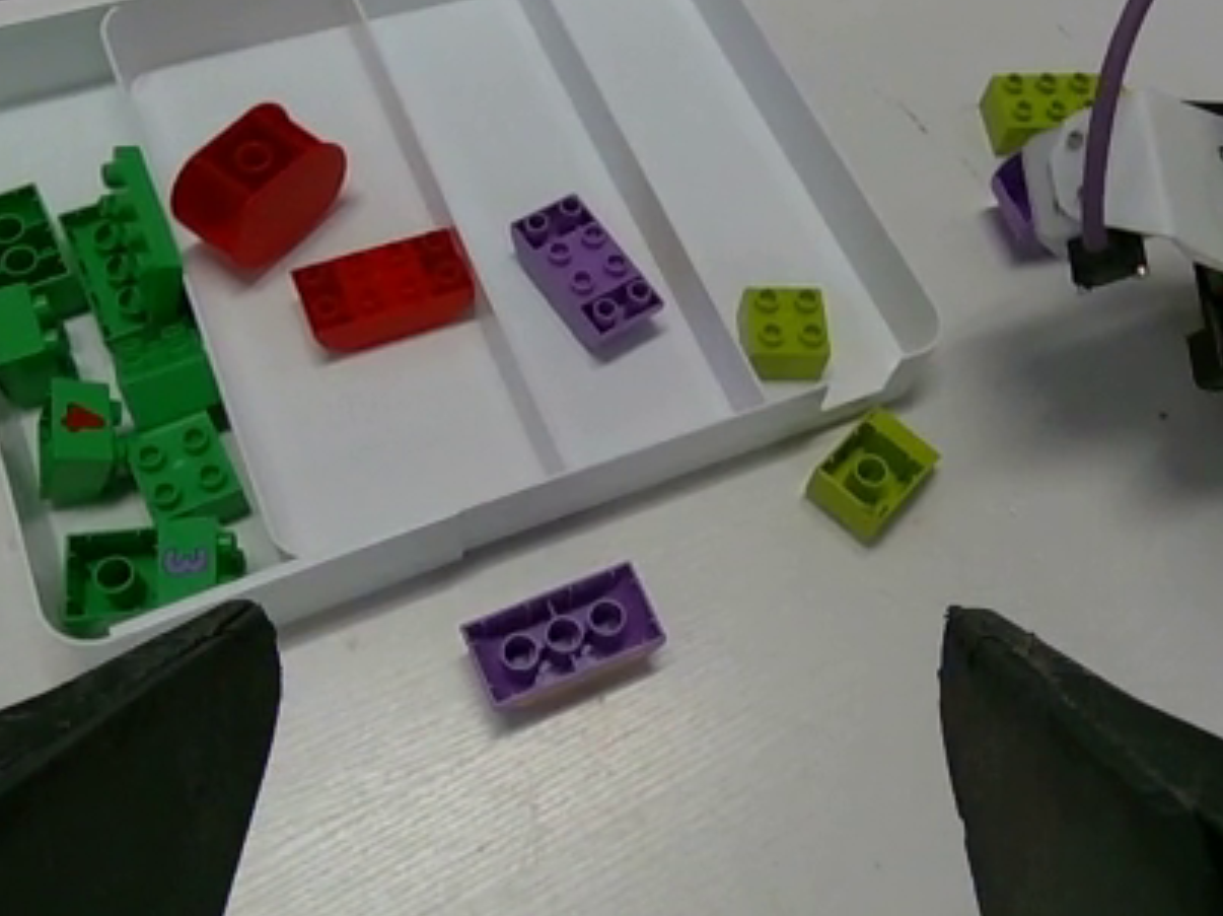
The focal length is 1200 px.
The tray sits 21 inches from the camera.
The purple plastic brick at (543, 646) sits 16 inches from the camera.
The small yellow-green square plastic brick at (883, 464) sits 18 inches from the camera.
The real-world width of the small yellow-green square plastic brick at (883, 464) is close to 2 inches.
